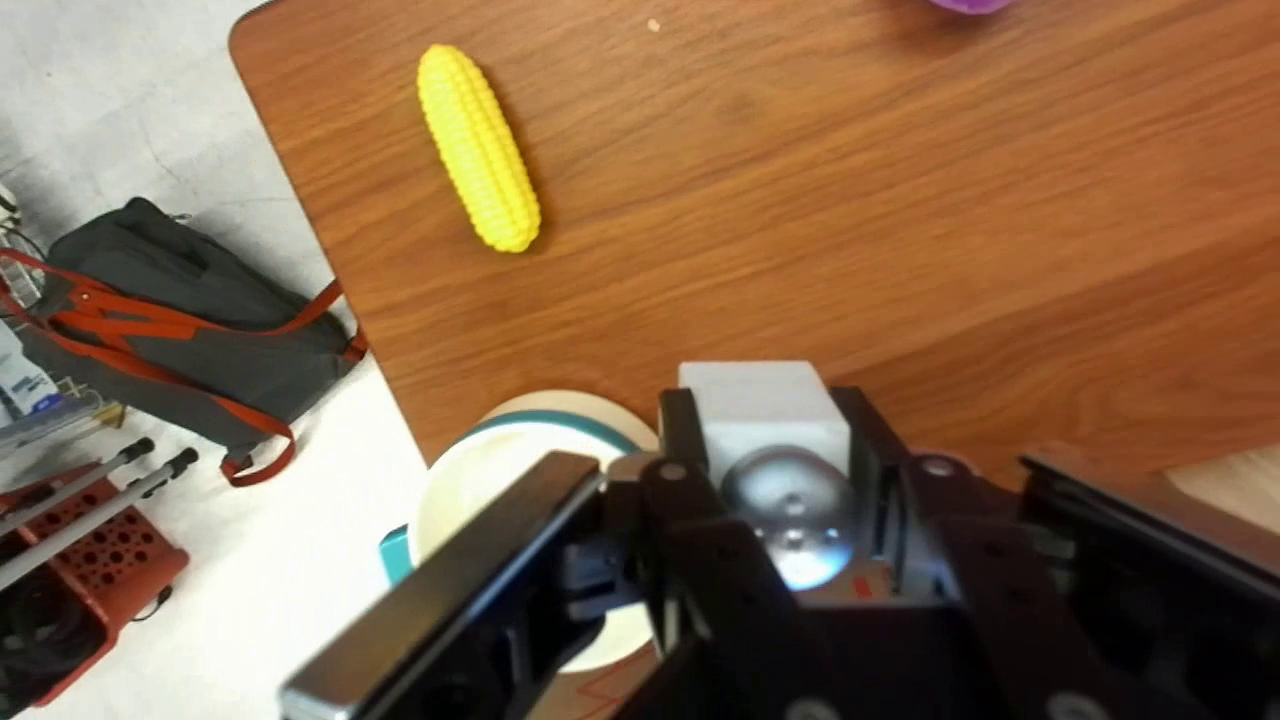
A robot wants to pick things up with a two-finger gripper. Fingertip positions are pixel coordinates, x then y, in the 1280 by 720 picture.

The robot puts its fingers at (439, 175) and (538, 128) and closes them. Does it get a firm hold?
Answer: Yes

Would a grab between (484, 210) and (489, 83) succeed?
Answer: No

